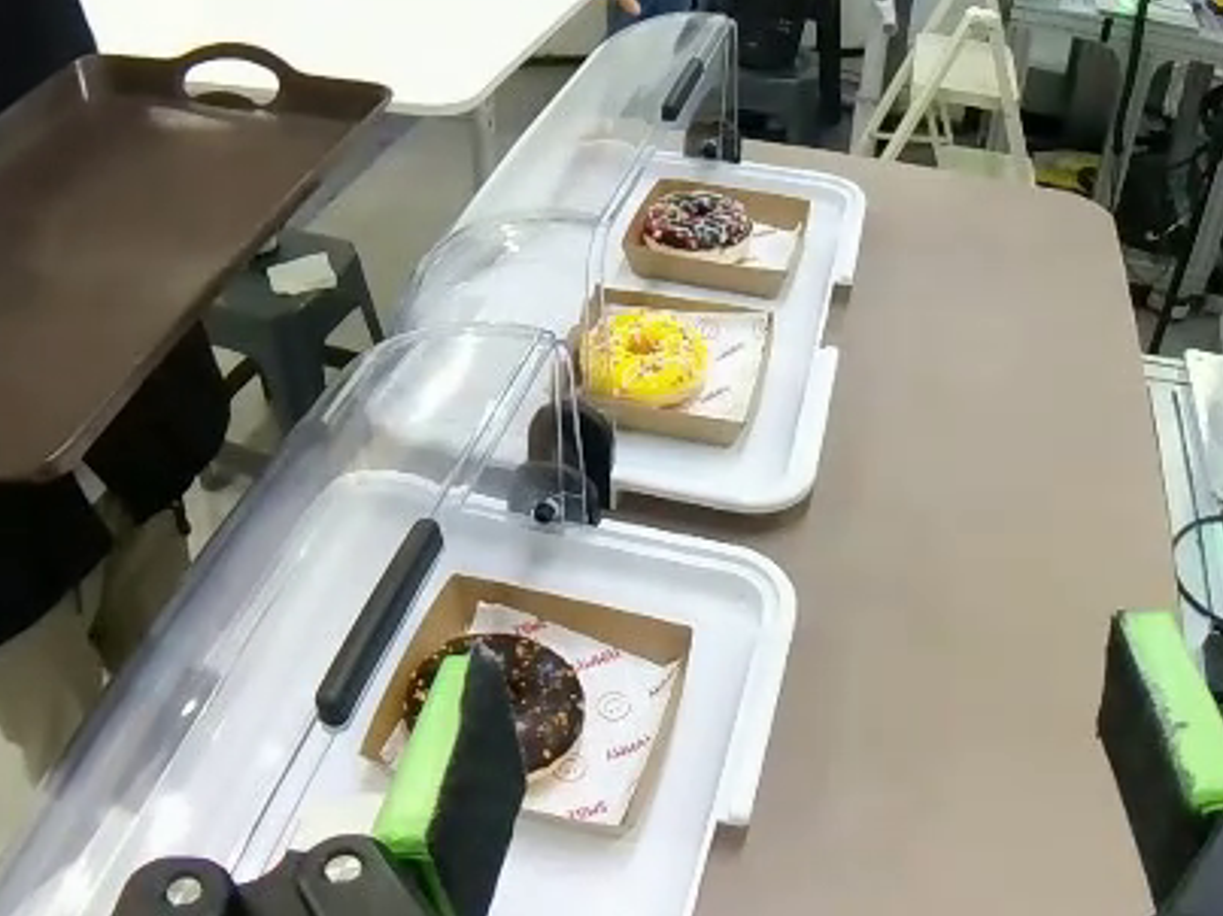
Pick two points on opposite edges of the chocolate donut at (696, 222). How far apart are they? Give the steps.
Real size ≈ 9.4 cm
Edges: (644, 219), (751, 219)
Size in pixels = 751 − 644 = 107 px
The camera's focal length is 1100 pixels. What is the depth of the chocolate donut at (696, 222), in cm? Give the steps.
Distance = focal length × real size ÷ size in pixels = 1100 × 9.4 ÷ 107 = 96.6 cm
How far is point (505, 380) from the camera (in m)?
0.531
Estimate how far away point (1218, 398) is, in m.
1.029
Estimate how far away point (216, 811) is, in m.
0.485
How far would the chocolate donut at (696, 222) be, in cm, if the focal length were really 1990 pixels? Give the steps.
Distance = focal length × real size ÷ size in pixels = 1990 × 9.4 ÷ 107 = 174.8 cm
